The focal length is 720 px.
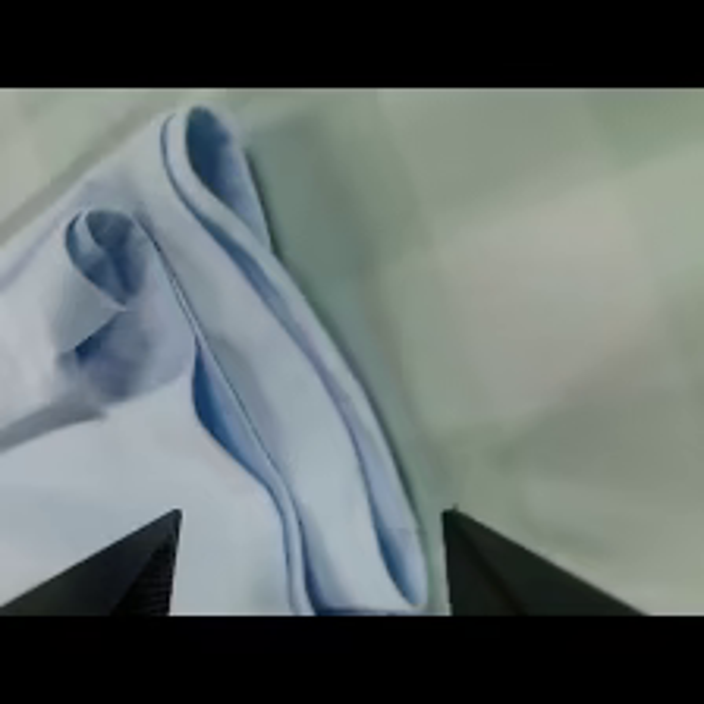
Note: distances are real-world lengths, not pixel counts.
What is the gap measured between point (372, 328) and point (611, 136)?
68 mm

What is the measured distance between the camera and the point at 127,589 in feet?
0.491

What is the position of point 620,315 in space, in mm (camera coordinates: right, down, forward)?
(63, -15, 144)

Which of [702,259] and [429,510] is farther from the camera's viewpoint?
[429,510]

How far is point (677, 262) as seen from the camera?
0.135 metres

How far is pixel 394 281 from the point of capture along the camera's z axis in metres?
0.171

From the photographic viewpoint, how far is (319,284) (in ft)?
0.608

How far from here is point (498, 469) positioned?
17.2 centimetres

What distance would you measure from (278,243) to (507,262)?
63 millimetres

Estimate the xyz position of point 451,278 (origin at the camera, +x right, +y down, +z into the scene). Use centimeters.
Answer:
(3.3, -2.6, 16.2)

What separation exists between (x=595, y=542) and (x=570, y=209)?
7.4 cm

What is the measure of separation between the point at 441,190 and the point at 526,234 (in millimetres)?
21

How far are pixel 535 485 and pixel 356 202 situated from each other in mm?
78

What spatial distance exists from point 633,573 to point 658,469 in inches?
0.96

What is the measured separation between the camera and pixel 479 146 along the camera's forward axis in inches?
5.90

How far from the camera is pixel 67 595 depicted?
13.6 cm

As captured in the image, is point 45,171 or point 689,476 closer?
point 689,476

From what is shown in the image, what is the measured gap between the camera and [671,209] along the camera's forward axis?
5.23 inches

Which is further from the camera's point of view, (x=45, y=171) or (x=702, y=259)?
(x=45, y=171)

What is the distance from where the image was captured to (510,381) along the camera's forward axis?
16.1 cm

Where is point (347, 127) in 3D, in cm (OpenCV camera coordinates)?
(1.0, -6.1, 16.6)
